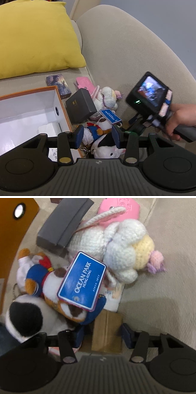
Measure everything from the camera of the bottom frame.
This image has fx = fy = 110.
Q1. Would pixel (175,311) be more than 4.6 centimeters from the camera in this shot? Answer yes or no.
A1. Yes

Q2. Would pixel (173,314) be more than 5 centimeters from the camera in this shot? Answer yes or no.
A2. Yes

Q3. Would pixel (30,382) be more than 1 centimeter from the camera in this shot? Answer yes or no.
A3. Yes

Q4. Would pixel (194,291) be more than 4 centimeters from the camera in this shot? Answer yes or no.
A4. Yes

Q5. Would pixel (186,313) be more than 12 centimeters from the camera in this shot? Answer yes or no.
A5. No

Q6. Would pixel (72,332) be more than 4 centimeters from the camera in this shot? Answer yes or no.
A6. Yes

